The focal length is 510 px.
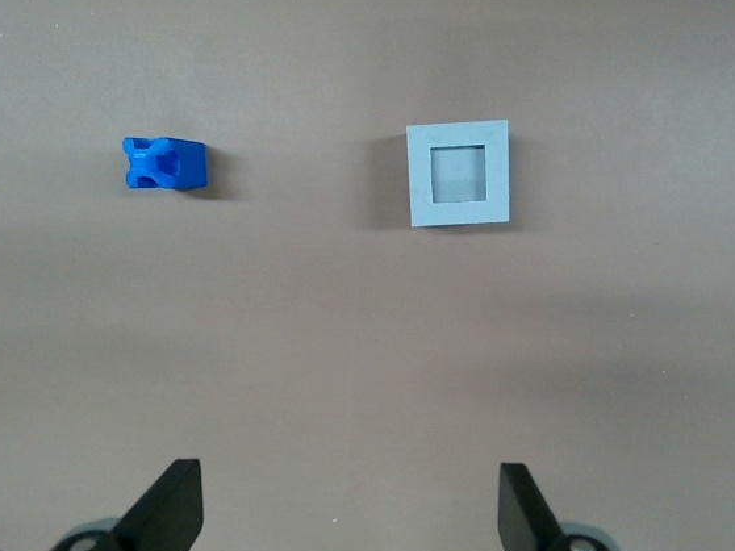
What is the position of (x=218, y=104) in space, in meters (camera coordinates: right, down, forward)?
(-0.154, -0.178, 0.537)

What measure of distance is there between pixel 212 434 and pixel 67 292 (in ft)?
0.754

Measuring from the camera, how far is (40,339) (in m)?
0.596

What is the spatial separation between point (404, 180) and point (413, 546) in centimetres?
43.6

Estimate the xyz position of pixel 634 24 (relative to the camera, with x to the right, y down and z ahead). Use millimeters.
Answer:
(265, -250, 493)

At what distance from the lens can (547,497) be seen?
580 millimetres

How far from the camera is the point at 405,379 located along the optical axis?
0.570 m

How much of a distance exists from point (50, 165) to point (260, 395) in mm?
339

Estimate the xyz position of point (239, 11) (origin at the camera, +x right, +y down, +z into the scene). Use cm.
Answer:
(-12.8, -26.6, 52.0)

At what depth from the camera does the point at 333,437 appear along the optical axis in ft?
1.931

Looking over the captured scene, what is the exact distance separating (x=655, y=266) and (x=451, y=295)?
0.221 m

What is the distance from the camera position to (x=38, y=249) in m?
0.578

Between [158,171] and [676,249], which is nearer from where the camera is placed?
[158,171]

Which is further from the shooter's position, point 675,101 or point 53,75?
point 53,75

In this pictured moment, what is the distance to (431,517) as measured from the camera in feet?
1.955

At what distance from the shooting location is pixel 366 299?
559 mm

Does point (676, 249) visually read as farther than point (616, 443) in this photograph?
No

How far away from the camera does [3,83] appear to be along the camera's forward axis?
0.550m

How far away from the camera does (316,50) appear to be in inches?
20.49

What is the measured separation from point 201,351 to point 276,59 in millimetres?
327

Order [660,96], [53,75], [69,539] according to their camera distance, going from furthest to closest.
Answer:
[53,75]
[660,96]
[69,539]

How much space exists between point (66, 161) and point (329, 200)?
28.7 centimetres

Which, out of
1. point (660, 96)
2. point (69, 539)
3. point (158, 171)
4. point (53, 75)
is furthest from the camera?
point (53, 75)
